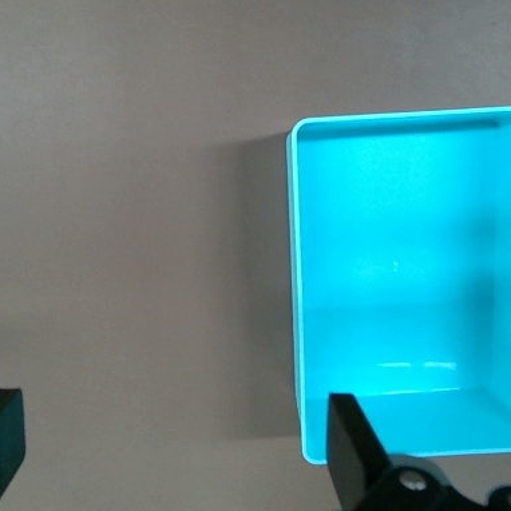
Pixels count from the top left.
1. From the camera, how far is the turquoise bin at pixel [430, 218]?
53.4 cm
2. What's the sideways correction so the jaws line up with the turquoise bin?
right 23.7 cm
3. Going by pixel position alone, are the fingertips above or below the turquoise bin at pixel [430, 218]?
below
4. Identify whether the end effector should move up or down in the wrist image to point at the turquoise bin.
up
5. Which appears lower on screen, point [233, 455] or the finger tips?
point [233, 455]
